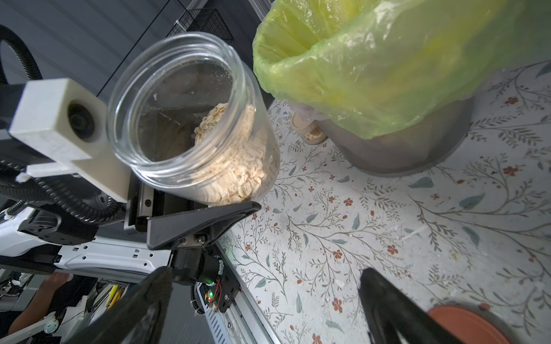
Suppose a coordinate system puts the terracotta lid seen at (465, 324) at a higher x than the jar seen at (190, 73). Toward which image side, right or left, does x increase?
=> right
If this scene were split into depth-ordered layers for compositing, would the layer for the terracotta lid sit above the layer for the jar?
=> no
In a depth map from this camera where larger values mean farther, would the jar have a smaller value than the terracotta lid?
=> yes
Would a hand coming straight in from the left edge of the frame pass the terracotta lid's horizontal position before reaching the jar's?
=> no
